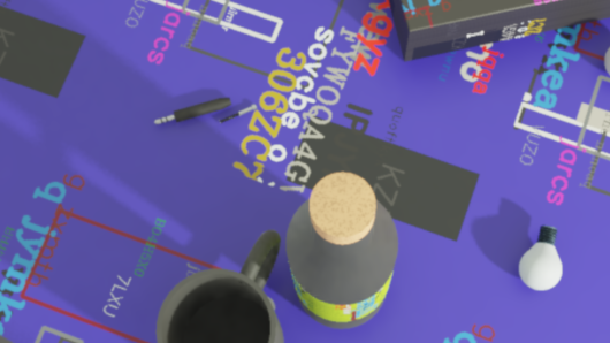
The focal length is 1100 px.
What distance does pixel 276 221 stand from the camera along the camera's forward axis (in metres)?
0.731

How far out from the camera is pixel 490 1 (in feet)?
2.311

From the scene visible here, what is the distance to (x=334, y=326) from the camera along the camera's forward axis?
70.1 cm

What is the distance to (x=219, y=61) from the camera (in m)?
0.761

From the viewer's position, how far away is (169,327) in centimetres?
65.1

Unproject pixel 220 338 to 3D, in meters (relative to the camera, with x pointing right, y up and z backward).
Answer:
(-0.054, -0.107, -0.709)

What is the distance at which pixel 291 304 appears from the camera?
718mm

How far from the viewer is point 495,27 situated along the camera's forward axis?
2.387 ft

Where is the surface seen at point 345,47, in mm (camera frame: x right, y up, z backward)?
(28, 86, -761)

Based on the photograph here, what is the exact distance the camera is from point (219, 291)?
693 millimetres

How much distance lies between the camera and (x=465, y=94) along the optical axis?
2.459 feet

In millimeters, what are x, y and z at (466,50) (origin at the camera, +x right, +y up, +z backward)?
(112, 84, -758)
